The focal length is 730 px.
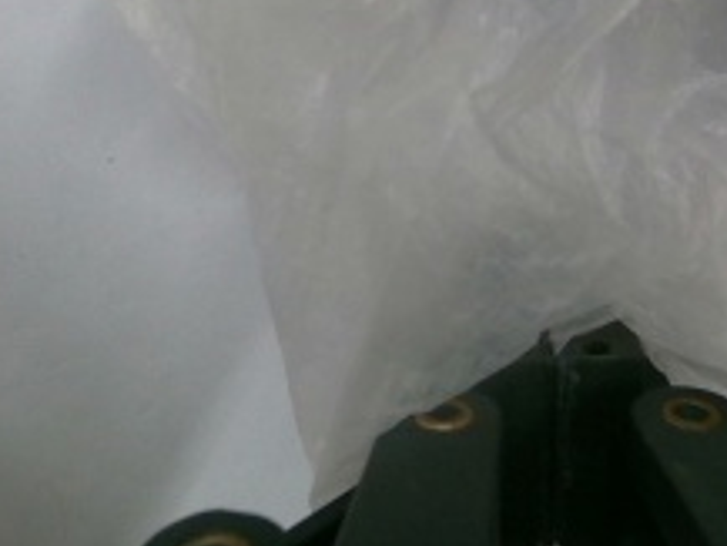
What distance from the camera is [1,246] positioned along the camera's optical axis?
5.10 inches

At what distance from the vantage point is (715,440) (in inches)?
2.57

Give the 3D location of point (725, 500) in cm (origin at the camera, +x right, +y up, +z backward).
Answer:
(3.0, -1.9, -5.7)

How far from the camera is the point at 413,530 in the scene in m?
0.06

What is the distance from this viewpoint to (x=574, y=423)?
0.259ft

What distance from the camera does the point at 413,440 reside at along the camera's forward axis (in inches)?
2.82

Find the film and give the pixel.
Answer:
(618, 185)

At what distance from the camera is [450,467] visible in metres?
0.07

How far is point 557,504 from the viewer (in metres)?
0.08

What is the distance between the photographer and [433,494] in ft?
0.21
